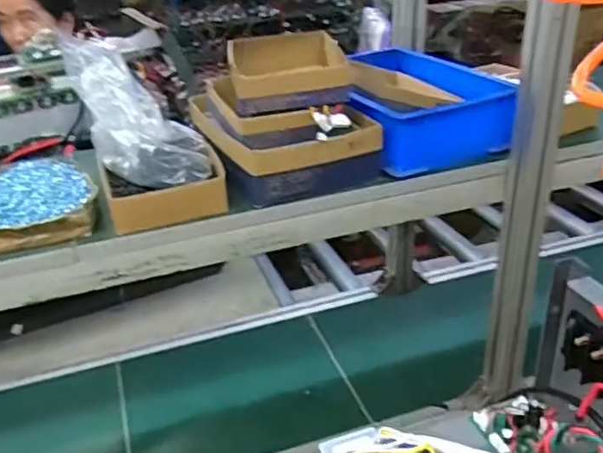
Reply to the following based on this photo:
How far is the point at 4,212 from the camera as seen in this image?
69.5 centimetres

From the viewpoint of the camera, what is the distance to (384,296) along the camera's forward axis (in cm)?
129.3

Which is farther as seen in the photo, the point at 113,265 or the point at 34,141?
the point at 34,141

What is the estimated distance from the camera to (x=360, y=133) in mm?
742

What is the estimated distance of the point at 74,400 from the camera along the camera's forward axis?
1.059 meters

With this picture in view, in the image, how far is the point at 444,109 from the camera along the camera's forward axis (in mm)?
766

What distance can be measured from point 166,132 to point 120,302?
2.045 ft

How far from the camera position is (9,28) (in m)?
1.526

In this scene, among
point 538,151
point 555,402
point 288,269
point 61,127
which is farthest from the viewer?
point 288,269

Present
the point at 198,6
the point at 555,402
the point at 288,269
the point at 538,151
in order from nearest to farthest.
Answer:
1. the point at 555,402
2. the point at 538,151
3. the point at 288,269
4. the point at 198,6

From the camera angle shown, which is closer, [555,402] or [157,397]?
[555,402]

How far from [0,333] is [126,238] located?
668 millimetres

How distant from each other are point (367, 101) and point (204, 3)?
6.479ft

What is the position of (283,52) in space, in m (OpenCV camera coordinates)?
(-0.025, -0.239, 0.854)

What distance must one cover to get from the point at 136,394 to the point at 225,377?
0.156m

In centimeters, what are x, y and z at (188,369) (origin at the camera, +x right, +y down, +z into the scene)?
(-20.4, 25.8, 112.6)

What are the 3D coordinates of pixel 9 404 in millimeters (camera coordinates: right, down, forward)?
(-498, 303, 1054)

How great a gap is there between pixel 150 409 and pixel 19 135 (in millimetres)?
557

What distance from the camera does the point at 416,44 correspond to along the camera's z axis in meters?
1.041

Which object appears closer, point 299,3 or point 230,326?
point 230,326

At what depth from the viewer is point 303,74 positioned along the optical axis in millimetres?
724

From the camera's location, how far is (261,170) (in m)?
0.708

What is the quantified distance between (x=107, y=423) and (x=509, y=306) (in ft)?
2.190
